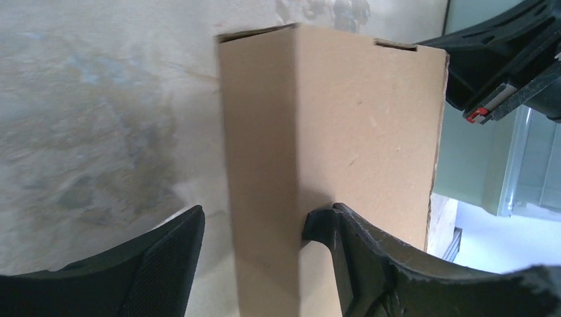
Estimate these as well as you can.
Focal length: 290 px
How far past the fingertips, in the pointing direction, is the cardboard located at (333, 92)? Give it in centimetres. Round it. Return JSON. -> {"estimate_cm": 3}
In which direction and by how much should the end effector translate sideways to align with the cardboard? Give it in centimetres. Round it. Return JSON. Positive means right. -> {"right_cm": 3}
